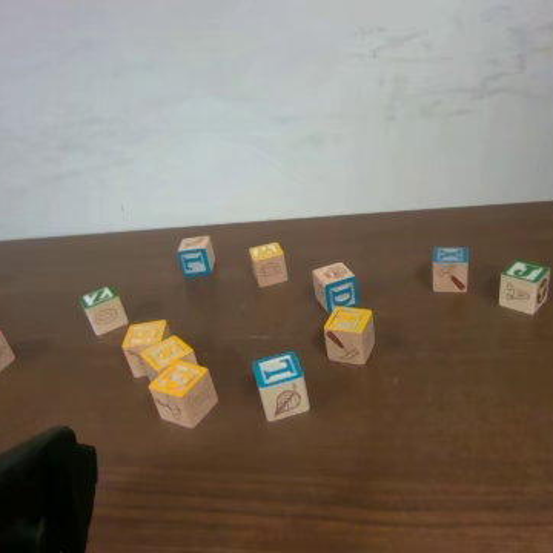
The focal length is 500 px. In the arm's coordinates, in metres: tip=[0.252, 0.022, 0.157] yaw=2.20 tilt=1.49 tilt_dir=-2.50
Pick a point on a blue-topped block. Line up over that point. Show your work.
Blue-topped block: at (278, 377)
Spot straight below the gripper: below the image
Gap right in the image ~ -0.052 m
Gap up in the image ~ 0.190 m
Image right, in the arm's axes = (cos(yaw), sin(yaw)) = (cos(2.20), sin(2.20)) = (-0.589, 0.808)
Image up, in the arm's axes = (-sin(yaw), cos(yaw)) = (-0.808, -0.589)
Move = gap right * image right + gap up * image up = -0.052 * (-0.589, 0.808) + 0.190 * (-0.808, -0.589) = (-0.123, -0.154) m
Goal = tip + move = (0.252, 0.022) + (-0.123, -0.154) = (0.129, -0.132) m
Distance to move = sqrt((-0.123)**2 + (-0.154)**2) = 0.197 m
Lined up before moving (within 0.02 m)? 0.197 >= 0.02, so no
